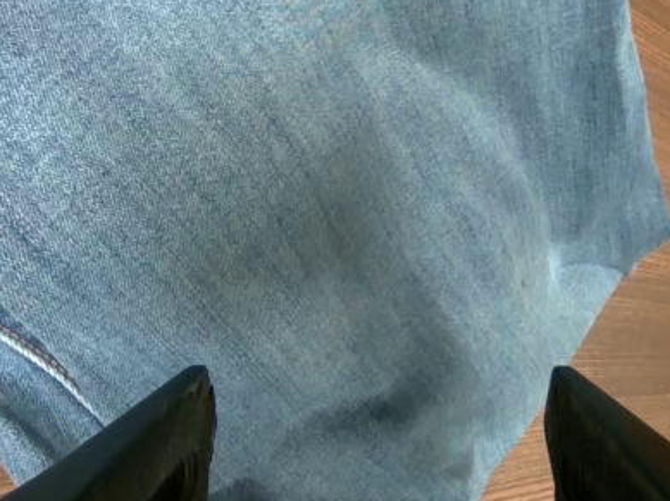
Operator: Let me know the depth of the pale-blue garment @ column 243, row 150. Measure in centimeters.
Robot: 19.0 centimeters
Operator: Does the hand's line of travel pass the pale-blue garment @ column 243, row 150 at a distance of 3 centimeters or less?
Robot: nope
